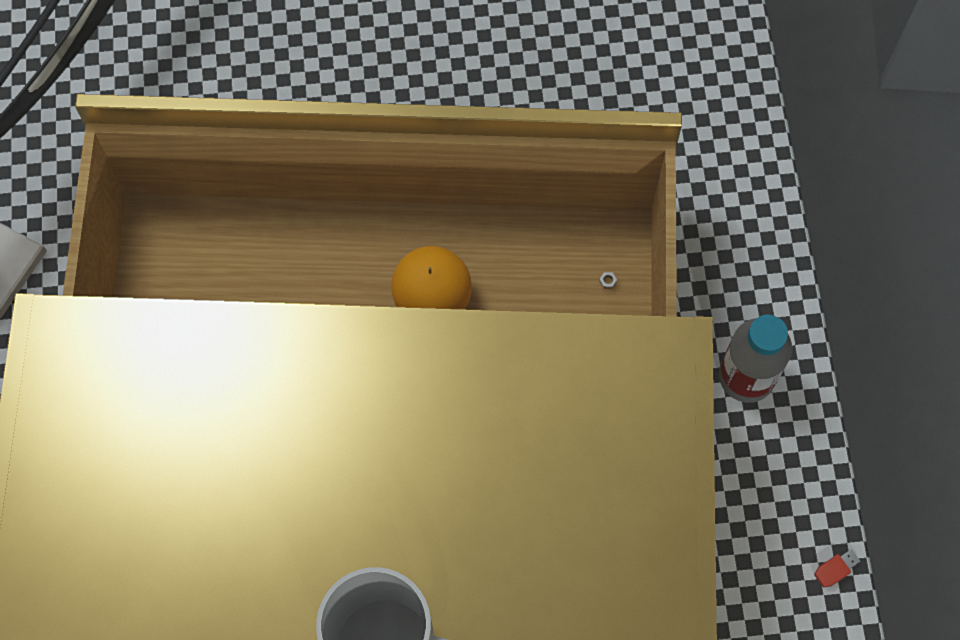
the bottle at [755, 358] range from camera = 1.26 meters
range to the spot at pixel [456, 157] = 1.30 meters
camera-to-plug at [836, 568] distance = 1.28 meters
